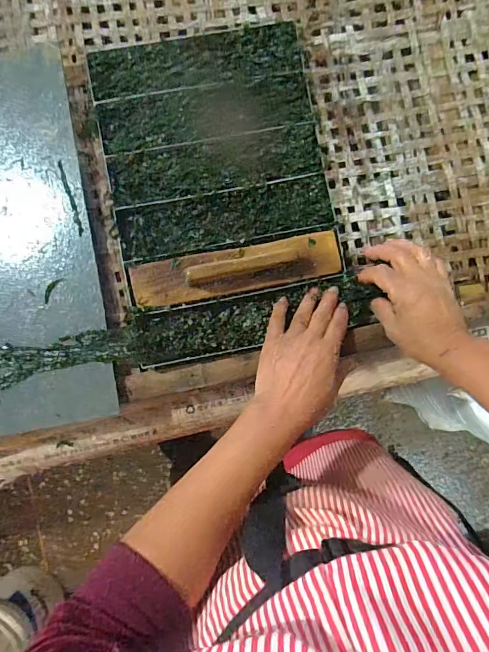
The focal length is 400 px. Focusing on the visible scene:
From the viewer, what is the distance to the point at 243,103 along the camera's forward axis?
46.8 centimetres

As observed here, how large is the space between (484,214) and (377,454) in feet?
1.134

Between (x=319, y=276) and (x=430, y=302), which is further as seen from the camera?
(x=319, y=276)

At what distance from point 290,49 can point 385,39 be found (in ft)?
0.414

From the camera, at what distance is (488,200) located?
0.479 metres

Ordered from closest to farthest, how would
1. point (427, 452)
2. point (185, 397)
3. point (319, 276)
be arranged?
point (319, 276)
point (185, 397)
point (427, 452)

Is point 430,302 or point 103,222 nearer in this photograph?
point 430,302

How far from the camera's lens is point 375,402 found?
131.7 cm

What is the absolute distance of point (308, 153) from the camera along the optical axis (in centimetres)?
46.7

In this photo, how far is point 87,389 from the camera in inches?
17.59

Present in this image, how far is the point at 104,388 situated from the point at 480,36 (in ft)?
2.007

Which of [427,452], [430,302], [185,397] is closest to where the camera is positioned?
[430,302]

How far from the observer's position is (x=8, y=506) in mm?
1316

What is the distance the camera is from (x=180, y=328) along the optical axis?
1.480ft

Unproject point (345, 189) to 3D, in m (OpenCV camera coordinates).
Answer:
(0.122, -0.165, 0.487)

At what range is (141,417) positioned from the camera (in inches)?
19.78

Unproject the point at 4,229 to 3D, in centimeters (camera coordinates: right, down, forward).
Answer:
(-26.9, -10.8, 45.2)

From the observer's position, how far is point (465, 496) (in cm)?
132.7

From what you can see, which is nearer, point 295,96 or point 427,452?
point 295,96

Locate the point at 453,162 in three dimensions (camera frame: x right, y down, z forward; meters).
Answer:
(0.248, -0.194, 0.480)

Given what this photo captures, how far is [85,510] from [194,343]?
3.766 feet

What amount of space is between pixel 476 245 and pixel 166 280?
0.364 meters

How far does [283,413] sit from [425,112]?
1.307 ft
